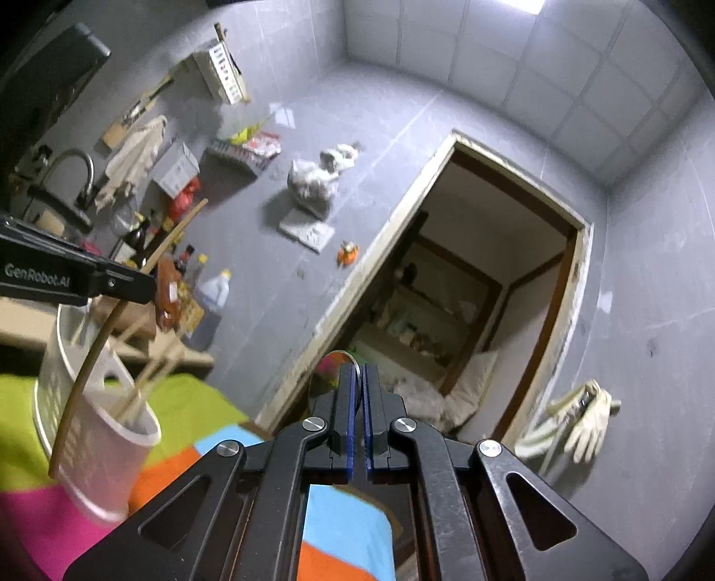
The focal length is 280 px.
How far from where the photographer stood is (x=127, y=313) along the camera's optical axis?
17.33 inches

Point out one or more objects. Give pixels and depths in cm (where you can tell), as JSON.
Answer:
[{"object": "metal spoon", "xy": [328, 371]}, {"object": "chopstick", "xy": [96, 344]}, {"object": "multicoloured mat", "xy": [344, 519], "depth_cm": 33.4}, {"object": "white holder", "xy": [89, 428]}]

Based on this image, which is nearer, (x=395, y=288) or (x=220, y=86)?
(x=220, y=86)

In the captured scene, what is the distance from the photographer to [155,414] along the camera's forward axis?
29.9cm

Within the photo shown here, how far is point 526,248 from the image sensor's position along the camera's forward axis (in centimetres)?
162.3

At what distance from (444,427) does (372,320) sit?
1.079 meters

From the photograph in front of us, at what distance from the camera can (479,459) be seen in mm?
61

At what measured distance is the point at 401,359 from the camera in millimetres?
2033

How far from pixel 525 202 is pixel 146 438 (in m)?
1.366

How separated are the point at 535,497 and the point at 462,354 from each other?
2.059m

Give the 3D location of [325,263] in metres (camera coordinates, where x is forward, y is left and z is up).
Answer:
(0.825, 0.090, 0.107)

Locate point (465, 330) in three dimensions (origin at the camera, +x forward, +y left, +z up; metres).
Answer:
(2.042, -0.876, -0.252)

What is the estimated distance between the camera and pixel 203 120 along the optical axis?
2.400ft

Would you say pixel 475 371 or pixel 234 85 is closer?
pixel 234 85

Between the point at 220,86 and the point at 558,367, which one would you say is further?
the point at 558,367

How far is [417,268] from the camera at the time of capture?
2177mm

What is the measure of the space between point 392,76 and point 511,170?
76.7 cm

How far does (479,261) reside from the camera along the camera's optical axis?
6.810 ft
